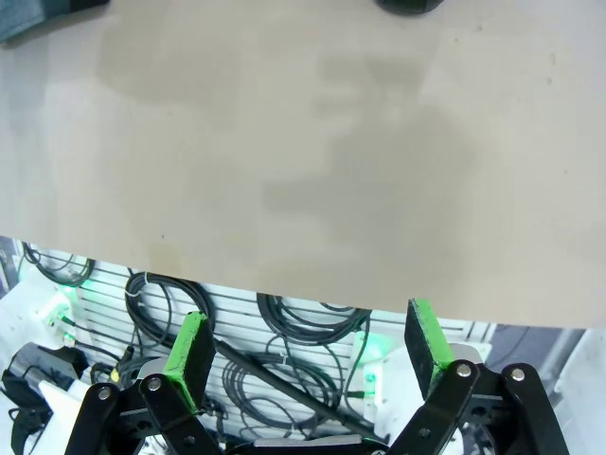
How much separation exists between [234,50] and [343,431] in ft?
2.376

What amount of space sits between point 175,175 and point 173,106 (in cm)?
7.1

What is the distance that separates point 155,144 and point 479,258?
34.8 centimetres

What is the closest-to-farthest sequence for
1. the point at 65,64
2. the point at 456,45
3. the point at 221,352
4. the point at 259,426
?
the point at 456,45, the point at 65,64, the point at 221,352, the point at 259,426

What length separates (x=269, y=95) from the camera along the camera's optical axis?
286mm

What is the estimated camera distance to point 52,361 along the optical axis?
68.9cm

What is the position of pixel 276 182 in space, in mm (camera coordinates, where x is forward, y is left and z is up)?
(318, 24, 51)

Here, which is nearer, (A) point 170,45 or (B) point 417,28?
(B) point 417,28

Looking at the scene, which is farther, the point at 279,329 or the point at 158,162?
the point at 279,329

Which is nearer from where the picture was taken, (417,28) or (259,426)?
(417,28)

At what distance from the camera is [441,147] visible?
0.915 ft

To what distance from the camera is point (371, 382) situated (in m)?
0.541

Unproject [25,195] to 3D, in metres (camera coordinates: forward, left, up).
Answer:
(0.384, 0.409, 0.062)

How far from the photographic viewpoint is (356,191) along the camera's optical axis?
1.014ft

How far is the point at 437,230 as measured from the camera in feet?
1.018

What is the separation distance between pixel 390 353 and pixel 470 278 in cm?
26.6

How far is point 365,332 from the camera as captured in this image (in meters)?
0.541

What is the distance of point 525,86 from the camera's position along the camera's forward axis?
0.240m

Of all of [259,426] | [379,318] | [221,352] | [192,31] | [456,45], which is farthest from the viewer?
[259,426]

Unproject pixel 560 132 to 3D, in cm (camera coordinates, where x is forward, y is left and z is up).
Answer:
(24.8, -24.2, 9.9)

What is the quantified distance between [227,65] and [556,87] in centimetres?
30.5

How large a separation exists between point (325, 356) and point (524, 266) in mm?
382

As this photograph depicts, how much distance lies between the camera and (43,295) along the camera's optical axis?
1.939 ft
